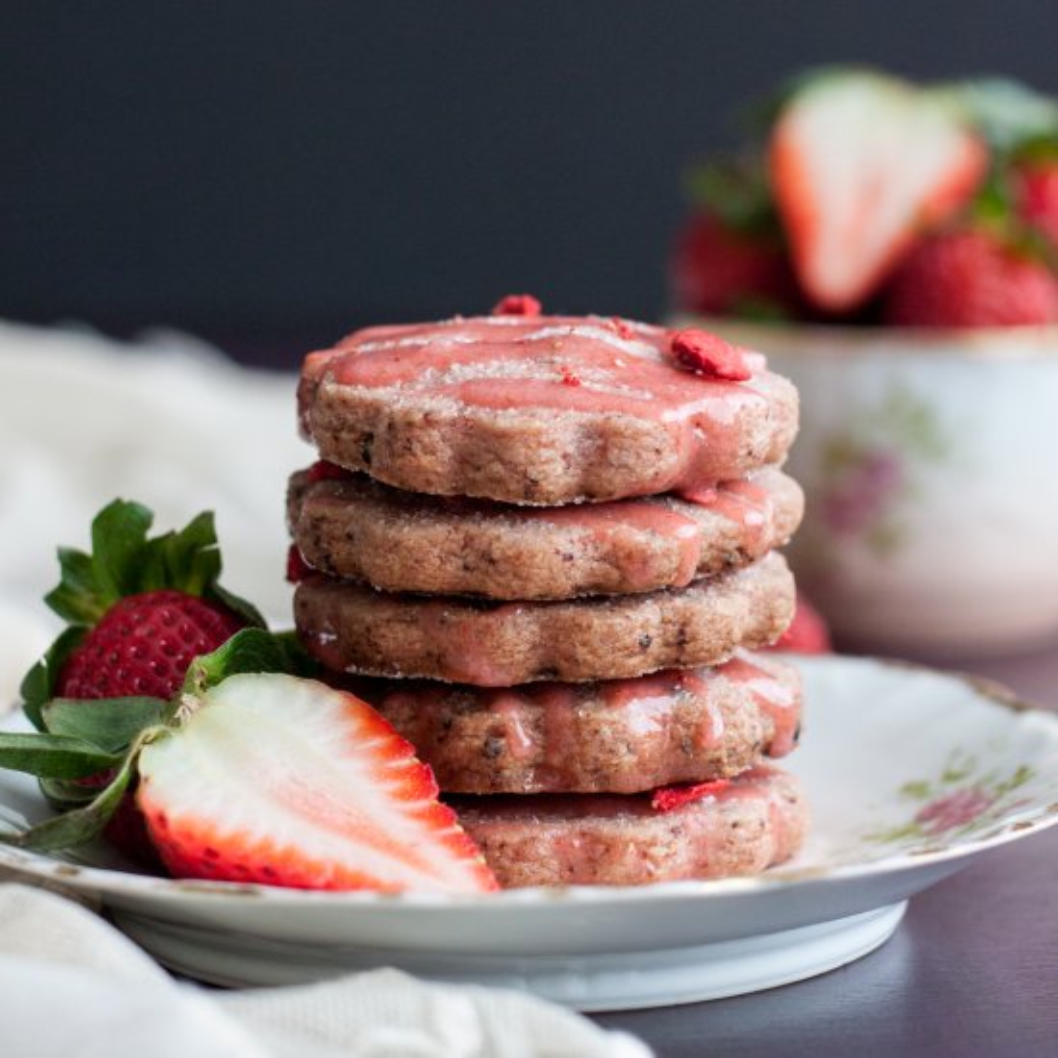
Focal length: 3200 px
Please compute the straight-line distance between the strawberry slice at (x=299, y=797) and the dried strawberry piece at (x=685, y=795). ~46 millimeters.
Give me the longest visible dimension of the strawberry slice at (x=299, y=797). ~39 millimeters.
How long is the top cookie at (x=537, y=408) at its longest point? ~54 millimeters.
The length of the cookie at (x=535, y=539) is what? ~54 millimeters.
What distance is there between the top cookie at (x=537, y=408) and the strawberry at (x=131, y=628)? ~60 millimeters.
